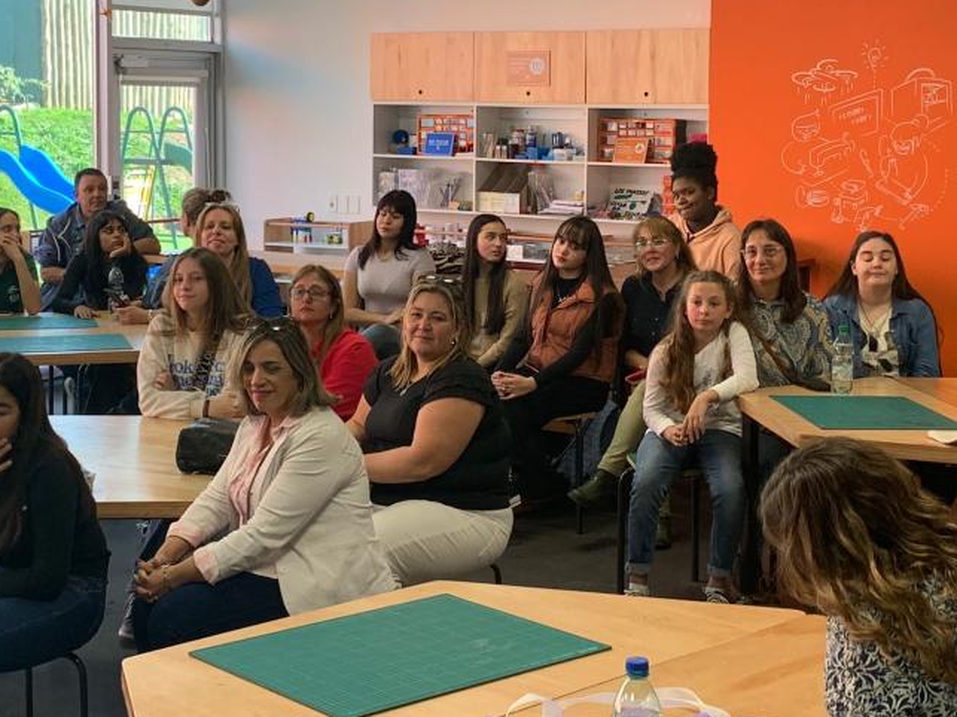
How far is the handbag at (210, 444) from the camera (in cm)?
430.1
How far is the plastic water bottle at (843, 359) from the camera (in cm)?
539.5
